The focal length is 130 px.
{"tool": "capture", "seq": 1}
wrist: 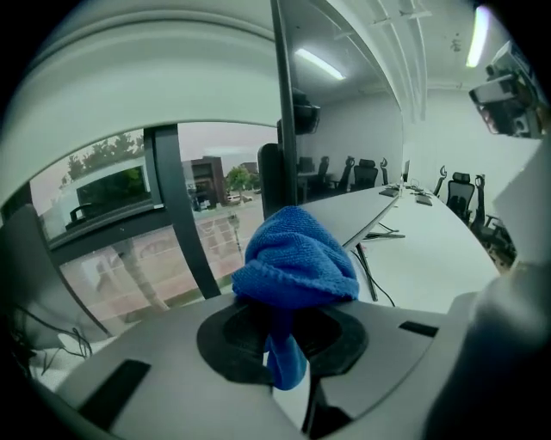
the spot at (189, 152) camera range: 15.0 inches
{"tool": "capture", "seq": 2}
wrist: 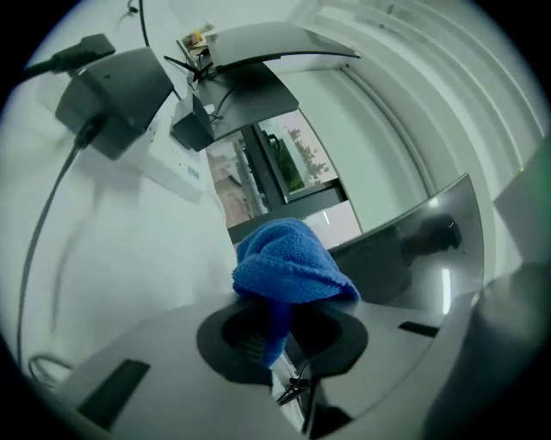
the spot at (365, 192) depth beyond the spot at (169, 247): 16.6 inches
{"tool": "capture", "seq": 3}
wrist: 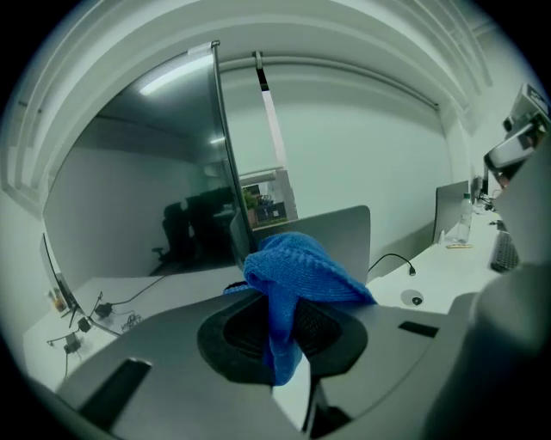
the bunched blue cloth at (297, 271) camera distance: 3.2 inches
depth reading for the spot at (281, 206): 20.9 inches
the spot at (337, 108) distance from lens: 18.8 inches
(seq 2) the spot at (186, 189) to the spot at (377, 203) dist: 27.4 inches
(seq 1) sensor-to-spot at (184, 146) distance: 14.1 inches
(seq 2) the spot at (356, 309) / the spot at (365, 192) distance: 24.2 inches
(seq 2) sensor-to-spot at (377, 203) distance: 20.5 inches
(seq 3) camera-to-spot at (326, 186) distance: 21.1 inches
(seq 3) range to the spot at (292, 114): 18.3 inches
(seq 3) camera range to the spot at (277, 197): 20.6 inches
